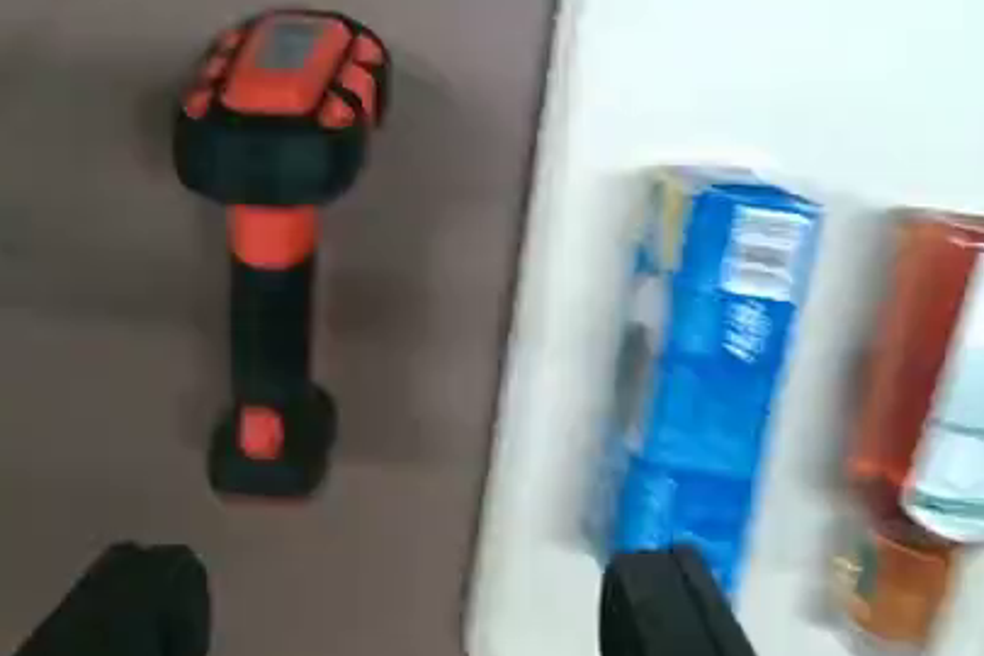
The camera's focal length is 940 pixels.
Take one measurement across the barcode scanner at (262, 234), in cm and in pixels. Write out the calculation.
Real size ≈ 19.6 cm
Endpoints: (221, 492), (298, 10)
Apparent size = sqrt((298 - 221)^2 + (492 - 10)^2) = 488 px
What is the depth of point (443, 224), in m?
0.41
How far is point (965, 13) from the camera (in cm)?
38.8
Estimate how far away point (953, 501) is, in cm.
37.6
